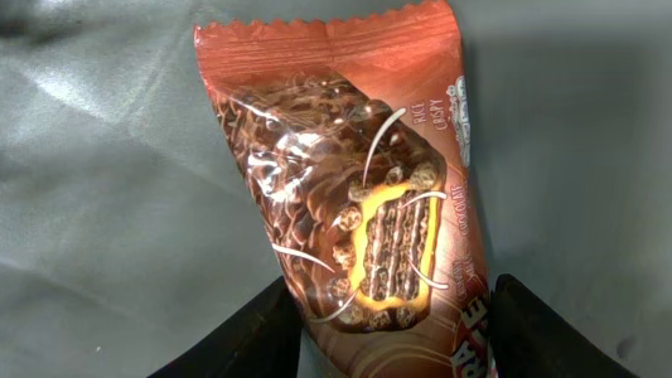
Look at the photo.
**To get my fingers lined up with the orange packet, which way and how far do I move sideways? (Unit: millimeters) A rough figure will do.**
Left by 9 millimetres.

